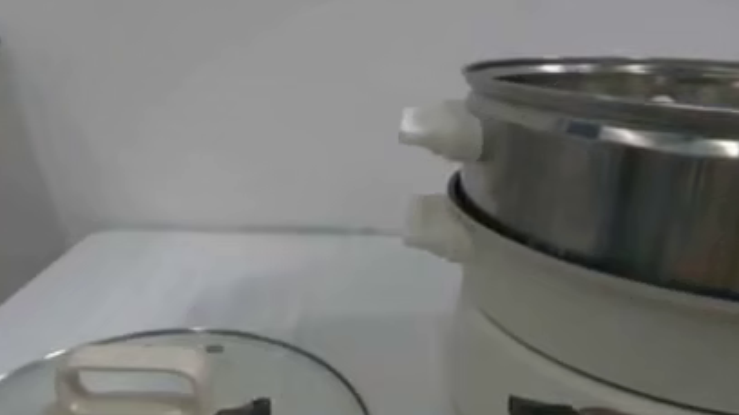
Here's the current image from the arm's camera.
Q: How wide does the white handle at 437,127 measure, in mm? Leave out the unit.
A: 43
